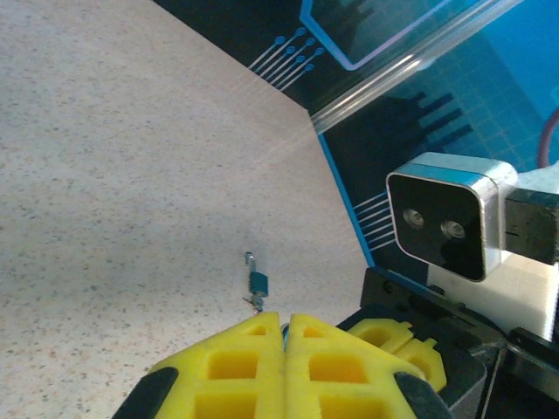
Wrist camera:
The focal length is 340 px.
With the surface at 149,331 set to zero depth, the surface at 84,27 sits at 99 mm.
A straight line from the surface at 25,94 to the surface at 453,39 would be 798 mm long.
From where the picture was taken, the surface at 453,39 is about 738 mm away.
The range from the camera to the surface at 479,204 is 113 mm.
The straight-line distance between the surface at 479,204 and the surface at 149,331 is 258 mm.
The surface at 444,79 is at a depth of 753 mm.
